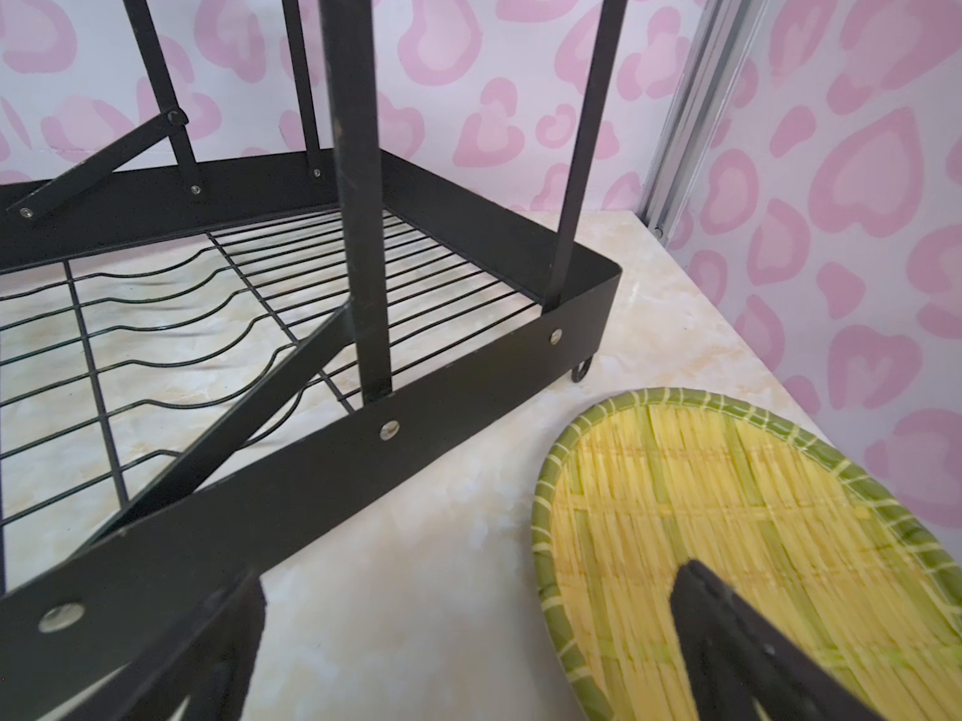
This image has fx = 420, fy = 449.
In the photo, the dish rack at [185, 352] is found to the left of the gripper.
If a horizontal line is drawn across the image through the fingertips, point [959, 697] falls below it.
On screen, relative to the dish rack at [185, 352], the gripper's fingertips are lower.
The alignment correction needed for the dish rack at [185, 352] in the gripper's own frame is 17 centimeters left and 3 centimeters down.
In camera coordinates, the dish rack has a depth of 25 centimeters.
